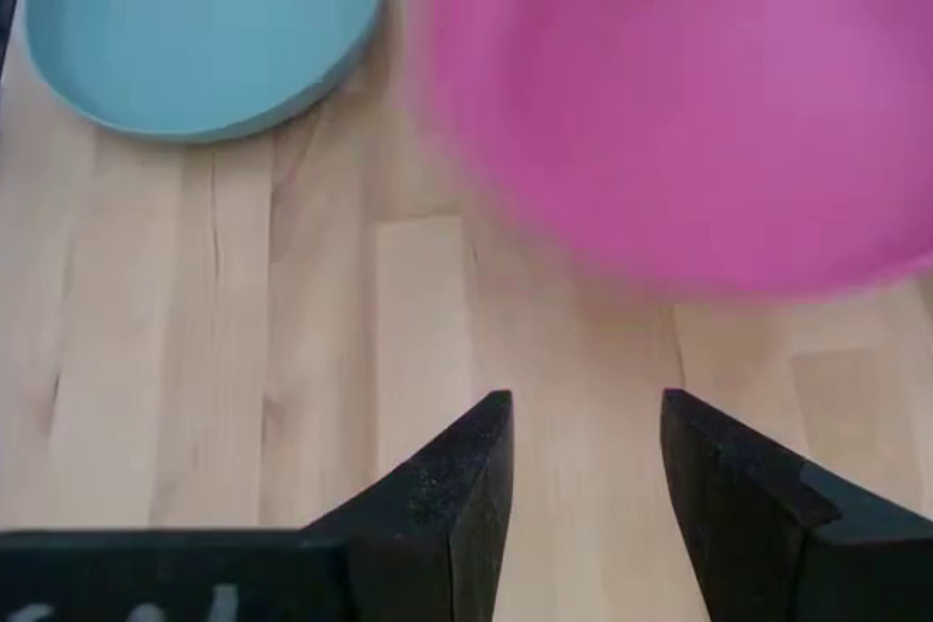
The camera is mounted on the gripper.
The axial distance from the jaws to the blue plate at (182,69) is 9 inches.
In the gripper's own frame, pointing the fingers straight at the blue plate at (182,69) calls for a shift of 8 inches left and 3 inches up.
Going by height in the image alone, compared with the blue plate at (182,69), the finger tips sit lower.
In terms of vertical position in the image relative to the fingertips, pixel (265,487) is further down.
